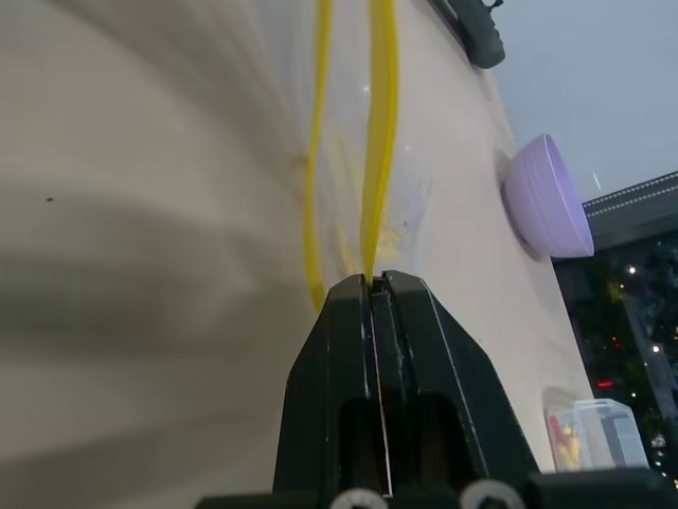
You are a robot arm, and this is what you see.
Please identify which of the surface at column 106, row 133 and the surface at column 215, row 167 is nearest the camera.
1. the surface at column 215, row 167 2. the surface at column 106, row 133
2
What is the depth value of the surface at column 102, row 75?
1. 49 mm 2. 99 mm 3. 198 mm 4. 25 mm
2
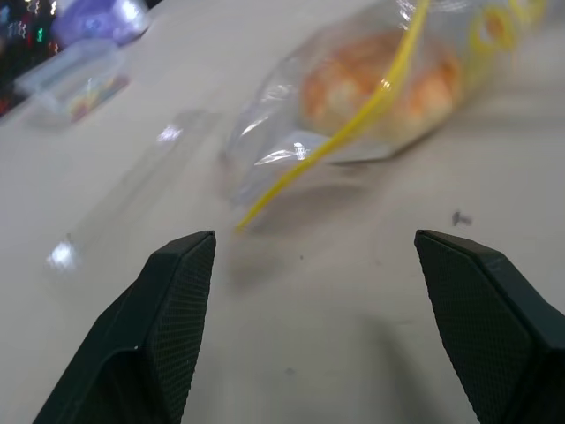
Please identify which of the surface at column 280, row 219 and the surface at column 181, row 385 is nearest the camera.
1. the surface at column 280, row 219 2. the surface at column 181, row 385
2
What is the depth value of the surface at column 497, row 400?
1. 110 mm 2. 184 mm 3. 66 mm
3
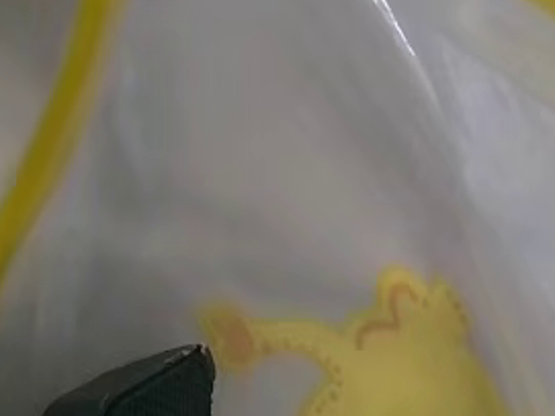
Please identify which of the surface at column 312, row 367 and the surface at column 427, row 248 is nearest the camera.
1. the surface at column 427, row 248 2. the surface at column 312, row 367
2
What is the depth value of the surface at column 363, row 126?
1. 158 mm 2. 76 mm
1
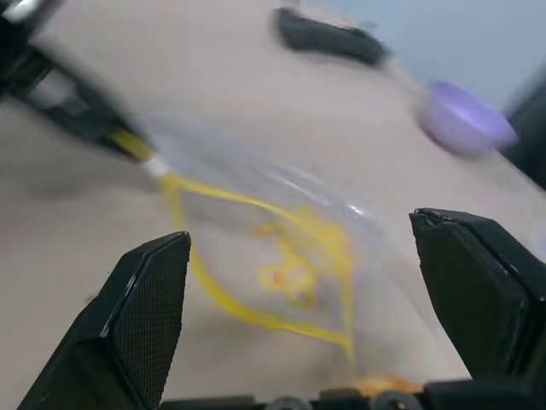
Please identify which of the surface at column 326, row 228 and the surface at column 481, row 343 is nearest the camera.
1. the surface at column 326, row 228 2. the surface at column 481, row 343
2
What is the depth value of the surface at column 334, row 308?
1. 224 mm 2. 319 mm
1
